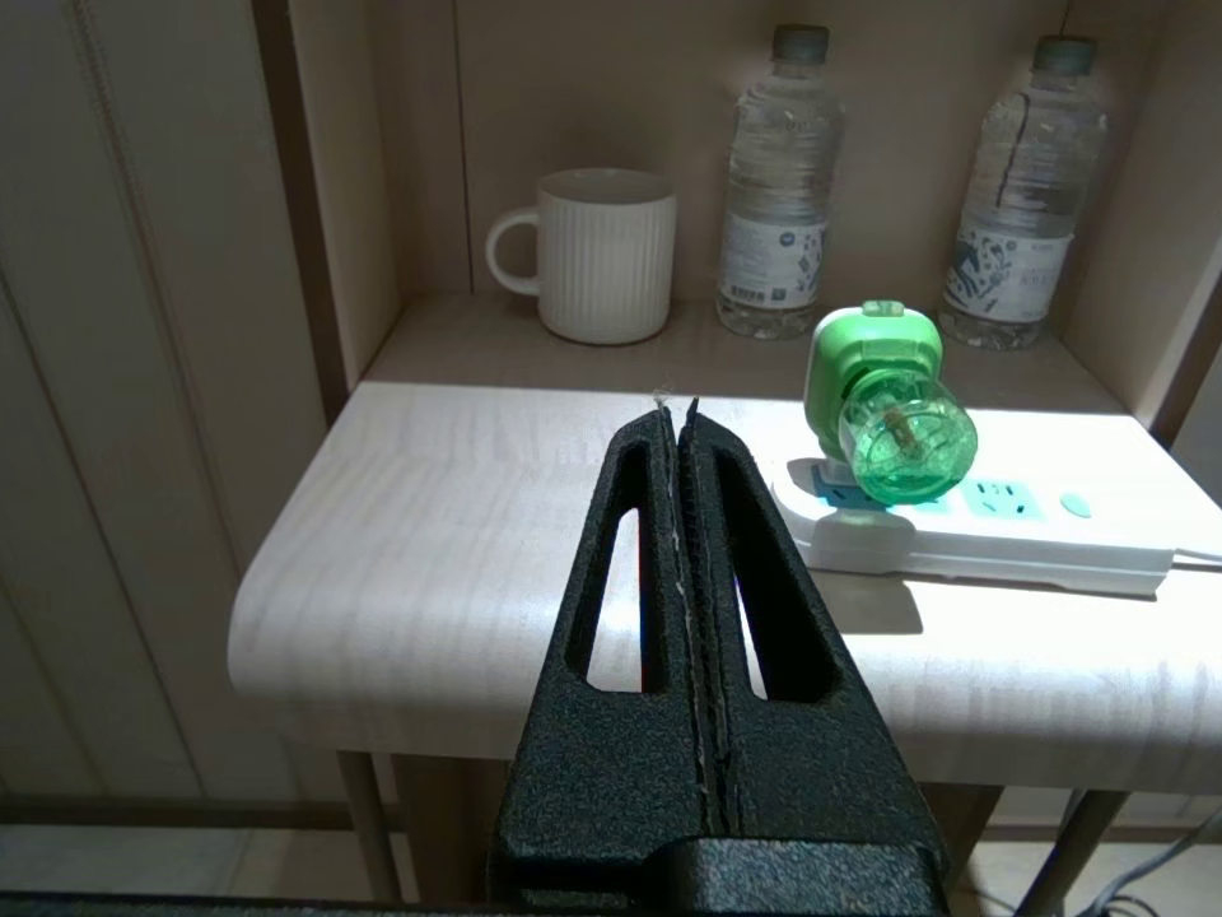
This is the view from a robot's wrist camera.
**Teleop here, how wide is the translucent green bottle located at [891, 424] so I can set the jaws? I need it in metres.**
~0.053 m

